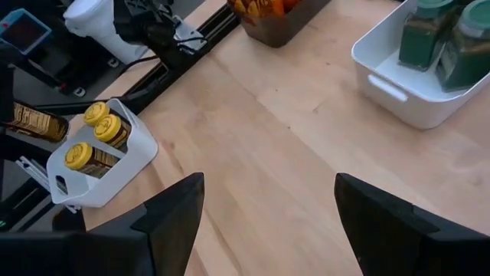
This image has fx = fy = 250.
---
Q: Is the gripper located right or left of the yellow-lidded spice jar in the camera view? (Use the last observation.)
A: Right.
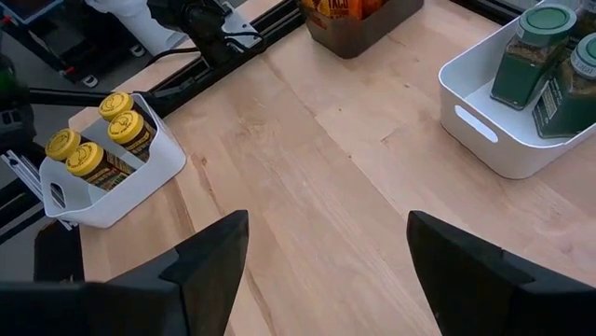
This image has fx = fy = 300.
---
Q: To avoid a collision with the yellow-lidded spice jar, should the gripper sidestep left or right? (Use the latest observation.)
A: Right.
